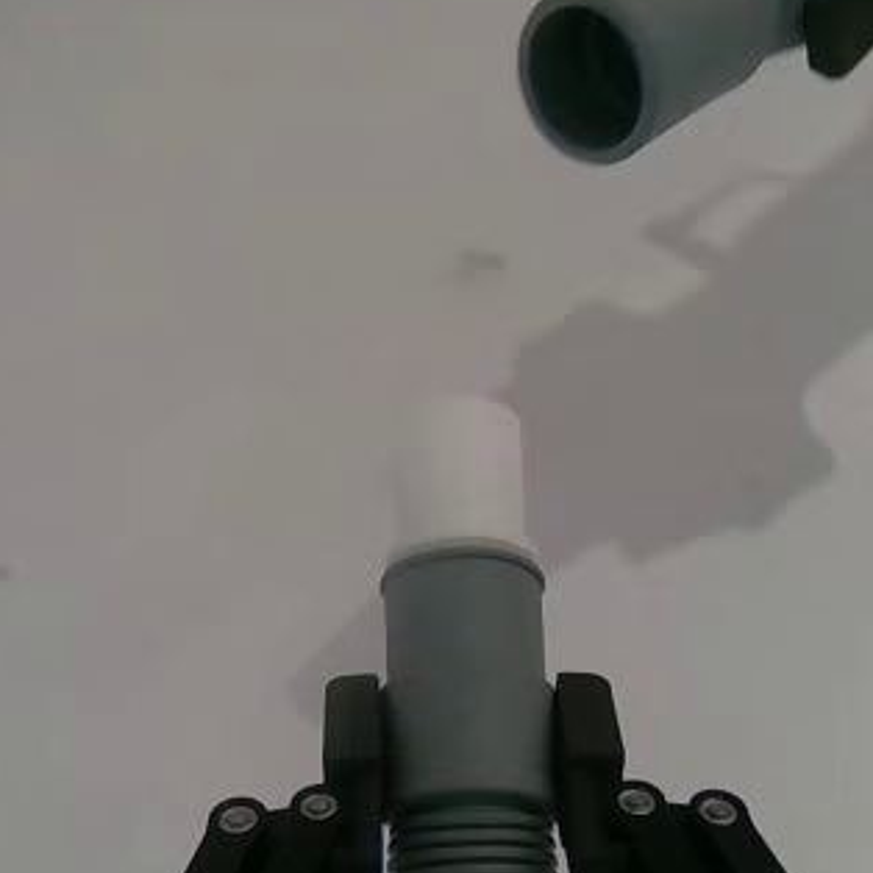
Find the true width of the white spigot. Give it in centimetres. The white spigot has a width of 2.0 centimeters.
